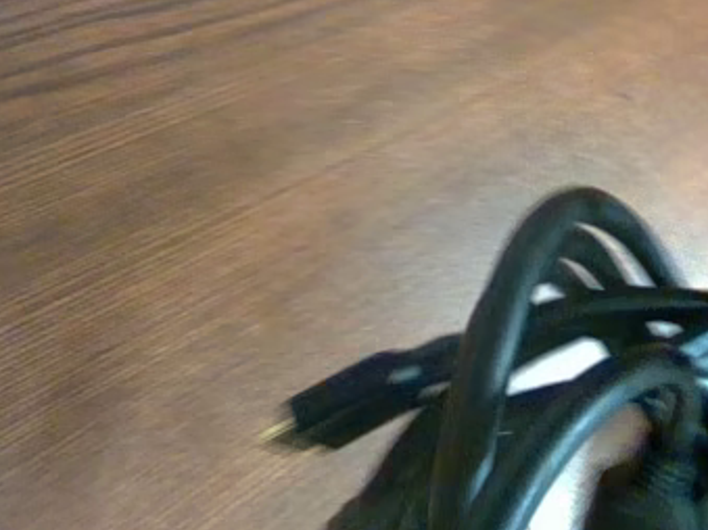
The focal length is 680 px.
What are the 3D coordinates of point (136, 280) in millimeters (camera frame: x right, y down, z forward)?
(-83, 7, 281)

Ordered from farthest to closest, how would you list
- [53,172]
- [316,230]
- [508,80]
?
[508,80]
[316,230]
[53,172]

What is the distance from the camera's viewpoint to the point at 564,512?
326 millimetres

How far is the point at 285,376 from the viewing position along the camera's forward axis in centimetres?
29.3

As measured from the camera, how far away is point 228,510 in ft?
0.900

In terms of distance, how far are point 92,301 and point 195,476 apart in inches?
3.06

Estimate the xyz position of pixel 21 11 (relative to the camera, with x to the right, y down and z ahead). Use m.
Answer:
(-0.126, -0.098, 0.288)

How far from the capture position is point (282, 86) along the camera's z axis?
1.051 ft

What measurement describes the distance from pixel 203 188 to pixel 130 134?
0.113 ft

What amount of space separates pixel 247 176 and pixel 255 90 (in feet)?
0.132

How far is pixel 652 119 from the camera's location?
40.4 cm

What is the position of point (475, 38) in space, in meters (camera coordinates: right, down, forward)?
(0.066, -0.122, 0.365)

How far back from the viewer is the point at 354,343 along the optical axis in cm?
30.7

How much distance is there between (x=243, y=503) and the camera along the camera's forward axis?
277 millimetres

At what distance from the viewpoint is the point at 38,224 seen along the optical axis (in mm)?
274

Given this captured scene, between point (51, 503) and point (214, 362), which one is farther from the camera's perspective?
point (214, 362)

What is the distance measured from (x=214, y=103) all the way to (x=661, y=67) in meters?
0.283

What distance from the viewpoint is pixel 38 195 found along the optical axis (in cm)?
27.6

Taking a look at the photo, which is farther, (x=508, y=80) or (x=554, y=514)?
(x=508, y=80)

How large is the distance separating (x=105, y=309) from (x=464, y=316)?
15.8cm

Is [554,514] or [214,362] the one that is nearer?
[214,362]

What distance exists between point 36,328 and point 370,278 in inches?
5.25

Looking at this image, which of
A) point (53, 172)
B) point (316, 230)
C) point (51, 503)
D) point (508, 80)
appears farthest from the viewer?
point (508, 80)
